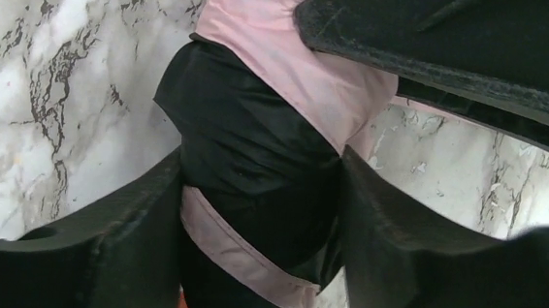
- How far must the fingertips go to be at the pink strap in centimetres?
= 4.7
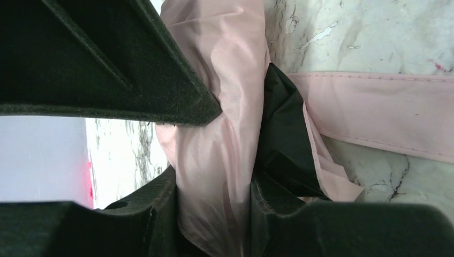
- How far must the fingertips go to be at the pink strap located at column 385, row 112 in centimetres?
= 9.4
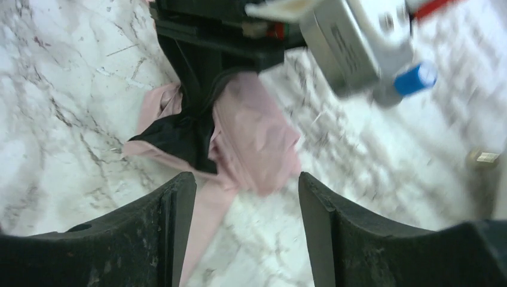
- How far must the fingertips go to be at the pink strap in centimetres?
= 10.7
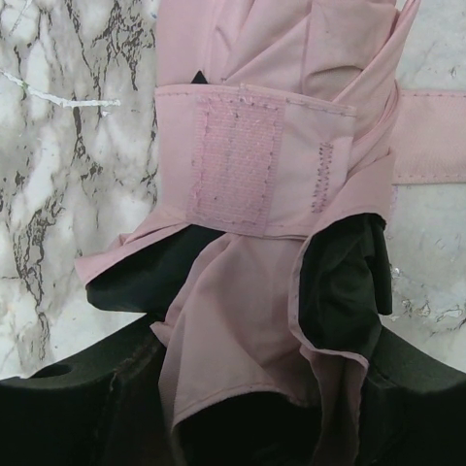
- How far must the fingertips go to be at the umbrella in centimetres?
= 7.6
